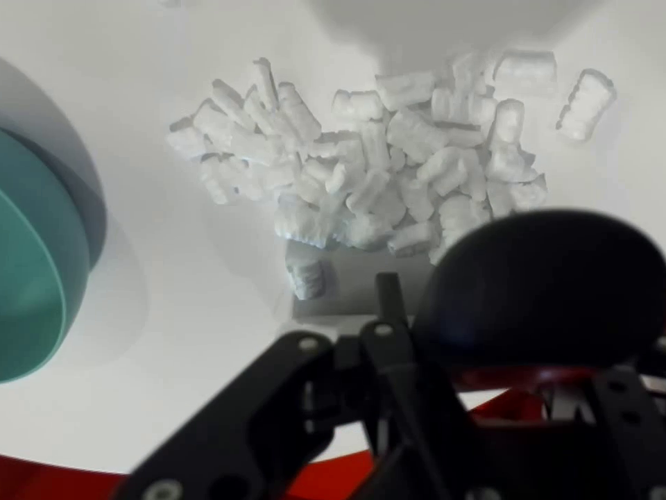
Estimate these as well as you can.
Input: Would you say the point at (x=345, y=80) or the point at (x=153, y=426) is farther from the camera? Reply in plain English.
Output: Depth comparison of the point at (x=345, y=80) and the point at (x=153, y=426): the farther is the point at (x=153, y=426).
Input: More than 4 inches between the camera and the point at (x=619, y=70)? (Y/N)
Output: Y
Input: The point at (x=175, y=36) or the point at (x=112, y=211): which one is farther away from the camera? Reply in plain English.
Output: Of the pair the point at (x=175, y=36) and the point at (x=112, y=211), the one farther out is the point at (x=112, y=211).
Input: how far away is the point at (x=175, y=36) from the point at (x=153, y=426)
Give it in inches. A rough figure will do. Reply in plain English.
Output: Between the point at (x=153, y=426) and the point at (x=175, y=36), the distance is 12 inches.
Input: The point at (x=443, y=164) — depth in inches? A rough figure will do. Reply in plain English.
Output: In camera coordinates, the point at (x=443, y=164) has a depth of 11 inches.
Input: Looking at this photo, what's the depth of the point at (x=363, y=314) in inches? A rough figure will do. Reply in plain English.
Output: The distance between the camera and the point at (x=363, y=314) comes out to 13 inches.
Input: How much distance lies between the point at (x=443, y=164) and the point at (x=363, y=314), point to point in inches? A rough figure will do. Reply in plain English.
Output: The point at (x=363, y=314) lies at a distance from the point at (x=443, y=164) of about 4 inches.
